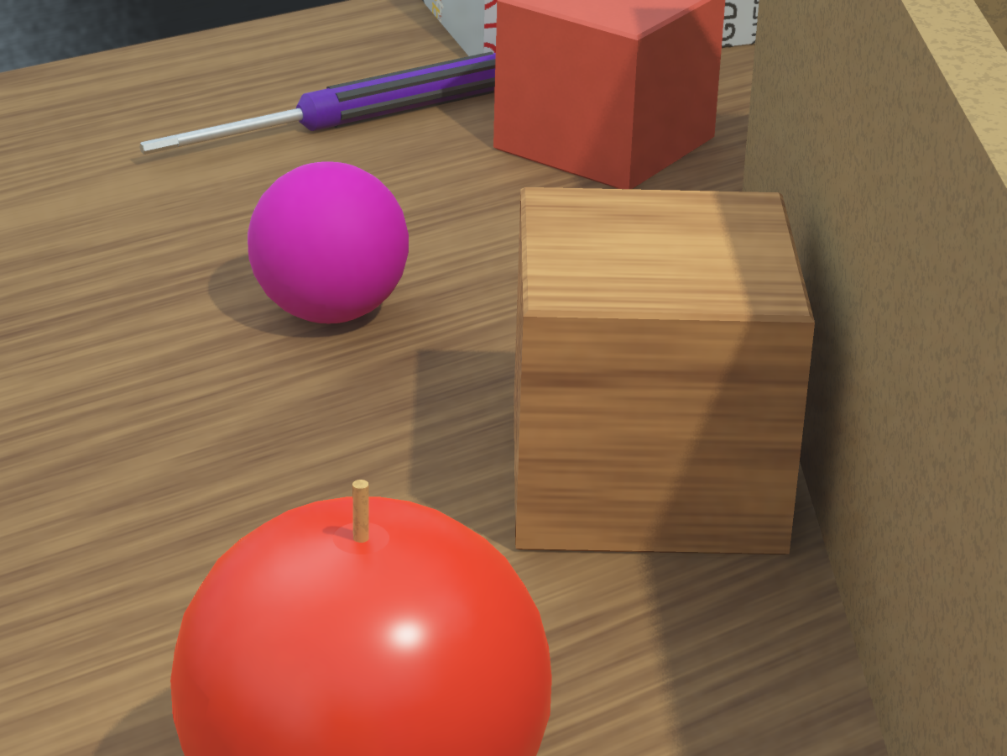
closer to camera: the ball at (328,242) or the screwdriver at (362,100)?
That's the ball.

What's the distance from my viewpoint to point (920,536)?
Around 37.0cm.

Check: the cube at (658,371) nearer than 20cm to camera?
No

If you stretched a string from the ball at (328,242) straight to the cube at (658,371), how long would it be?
About 10.7cm, straight-line.

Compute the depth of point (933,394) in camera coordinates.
The depth is 36.1cm.

